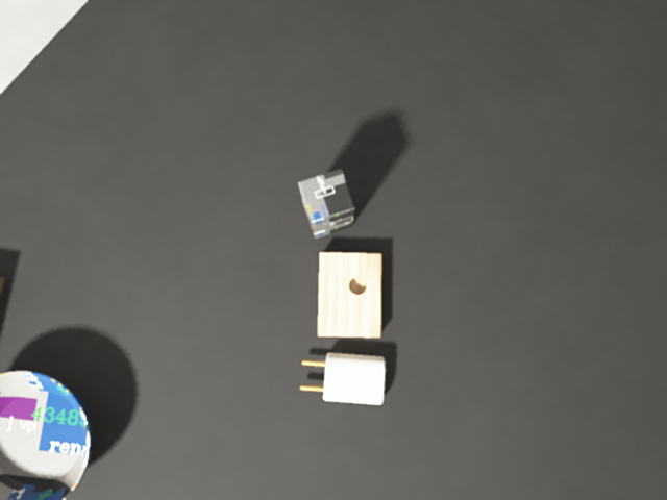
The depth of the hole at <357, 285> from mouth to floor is 9 millimetres.
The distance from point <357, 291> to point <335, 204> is 90 millimetres.
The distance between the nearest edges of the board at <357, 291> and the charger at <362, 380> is 13 millimetres.
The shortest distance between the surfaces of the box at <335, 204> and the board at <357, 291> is 14 millimetres.
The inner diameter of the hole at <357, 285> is 14 millimetres.
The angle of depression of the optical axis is 82 deg.
